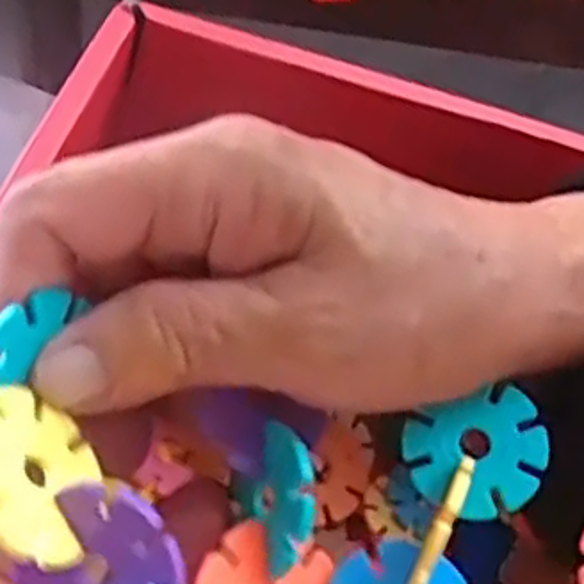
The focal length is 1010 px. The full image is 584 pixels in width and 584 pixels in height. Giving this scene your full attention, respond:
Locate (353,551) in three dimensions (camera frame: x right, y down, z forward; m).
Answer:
(0.013, 0.054, 0.219)

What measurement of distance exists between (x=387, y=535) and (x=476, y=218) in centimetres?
6.9

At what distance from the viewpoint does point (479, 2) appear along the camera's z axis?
34.46 inches

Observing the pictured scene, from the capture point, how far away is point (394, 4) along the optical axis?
35.11 inches

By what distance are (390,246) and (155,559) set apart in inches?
2.81

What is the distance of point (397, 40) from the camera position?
36.75 inches

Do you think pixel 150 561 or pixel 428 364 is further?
pixel 428 364

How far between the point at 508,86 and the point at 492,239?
78.6 cm

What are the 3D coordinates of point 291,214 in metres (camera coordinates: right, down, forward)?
(0.000, -0.015, 0.197)

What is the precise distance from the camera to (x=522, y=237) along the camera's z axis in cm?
22.0

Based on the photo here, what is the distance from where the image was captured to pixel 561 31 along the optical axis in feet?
2.88

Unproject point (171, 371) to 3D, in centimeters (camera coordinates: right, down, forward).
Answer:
(-2.3, 1.5, 20.2)

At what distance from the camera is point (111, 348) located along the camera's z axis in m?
0.20

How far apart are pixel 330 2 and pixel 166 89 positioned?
63.0cm

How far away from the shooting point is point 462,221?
21.4 cm

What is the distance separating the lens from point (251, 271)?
205 millimetres

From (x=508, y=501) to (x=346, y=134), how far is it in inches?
5.19

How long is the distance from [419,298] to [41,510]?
79mm

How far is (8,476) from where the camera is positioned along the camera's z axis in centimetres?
18.5
